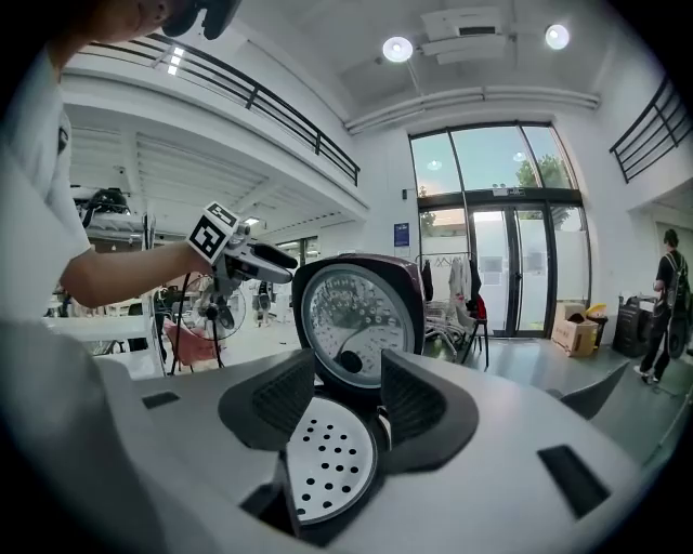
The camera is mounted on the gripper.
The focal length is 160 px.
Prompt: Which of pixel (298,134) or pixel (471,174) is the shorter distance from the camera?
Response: Closer: pixel (298,134)

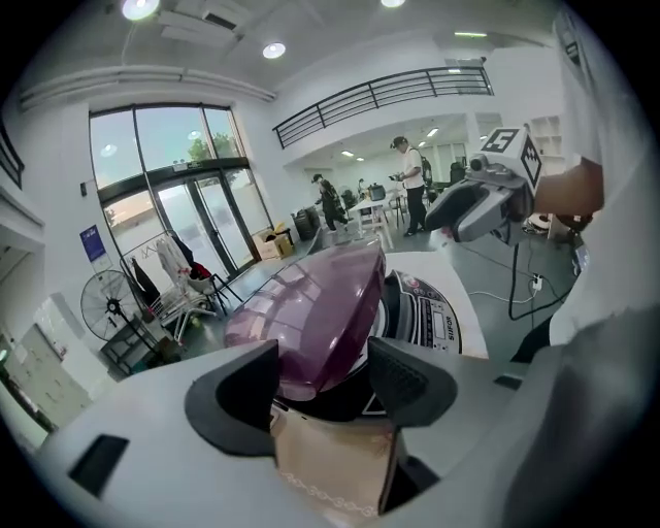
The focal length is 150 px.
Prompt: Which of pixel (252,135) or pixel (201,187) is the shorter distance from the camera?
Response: Closer: pixel (201,187)

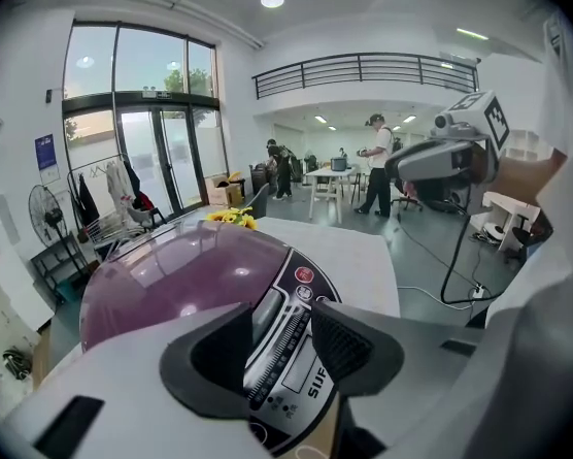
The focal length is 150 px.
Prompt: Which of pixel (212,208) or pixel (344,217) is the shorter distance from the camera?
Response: Closer: pixel (344,217)

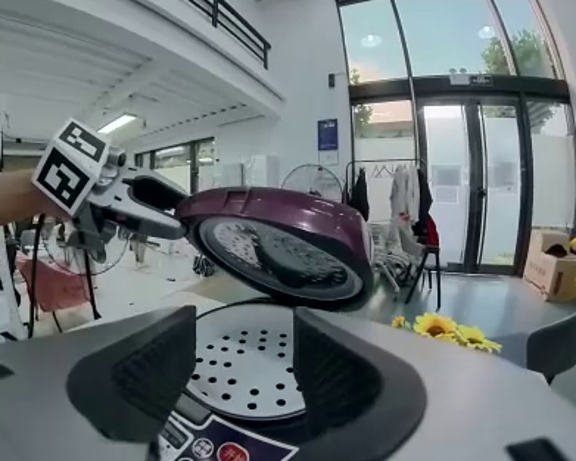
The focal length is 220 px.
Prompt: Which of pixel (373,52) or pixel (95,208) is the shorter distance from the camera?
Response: Closer: pixel (95,208)

